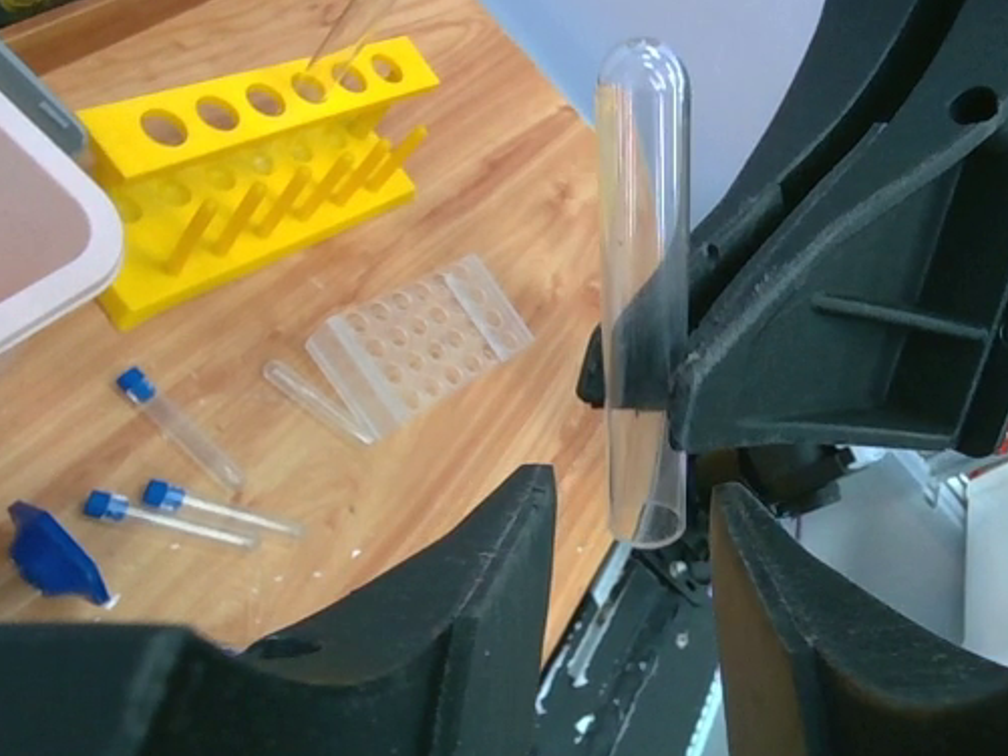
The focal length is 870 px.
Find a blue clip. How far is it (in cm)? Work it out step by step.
Location: (55, 565)
Edges: (10, 517), (88, 600)
Span in the image = √((88 − 10)² + (600 − 517)²) = 114 px
Physical span ≈ 4.9 cm
Distance = focal length × physical span ÷ span in the image = 870 × 4.9 ÷ 114 = 37.4 cm
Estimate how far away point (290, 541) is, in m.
0.48
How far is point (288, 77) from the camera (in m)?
0.49
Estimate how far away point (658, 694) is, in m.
0.59
